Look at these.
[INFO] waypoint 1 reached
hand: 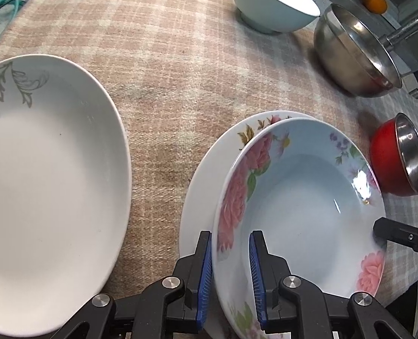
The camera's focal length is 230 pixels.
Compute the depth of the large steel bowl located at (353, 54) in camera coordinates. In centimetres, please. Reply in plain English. It's about 19.3 cm away.
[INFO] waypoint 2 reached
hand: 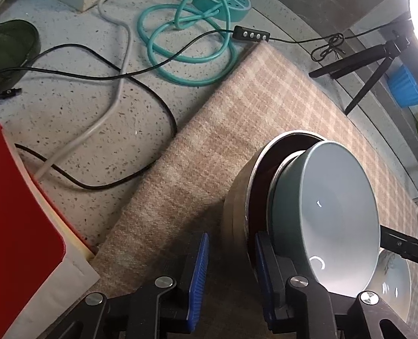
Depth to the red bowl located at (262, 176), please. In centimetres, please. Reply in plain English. 13.9 cm, roughly.
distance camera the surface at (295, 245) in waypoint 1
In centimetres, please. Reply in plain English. Somewhere near 16.0 cm.
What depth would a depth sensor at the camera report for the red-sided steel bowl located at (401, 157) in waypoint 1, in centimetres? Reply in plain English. That's 19.0 cm.
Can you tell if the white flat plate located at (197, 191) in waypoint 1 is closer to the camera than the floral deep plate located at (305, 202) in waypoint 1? Yep.
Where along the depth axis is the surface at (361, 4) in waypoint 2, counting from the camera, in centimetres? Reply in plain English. Maybe 29.4 cm.
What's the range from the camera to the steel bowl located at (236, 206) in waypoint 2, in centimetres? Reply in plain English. Approximately 13.2 cm.
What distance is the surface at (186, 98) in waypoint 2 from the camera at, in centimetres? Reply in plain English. Around 25.4 cm.
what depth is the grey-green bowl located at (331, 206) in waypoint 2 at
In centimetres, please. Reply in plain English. It's roughly 14.9 cm from the lens.
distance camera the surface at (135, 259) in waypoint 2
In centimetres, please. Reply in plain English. 15.3 cm or so.
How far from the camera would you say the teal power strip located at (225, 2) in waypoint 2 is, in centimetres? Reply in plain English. I'd estimate 26.5 cm.
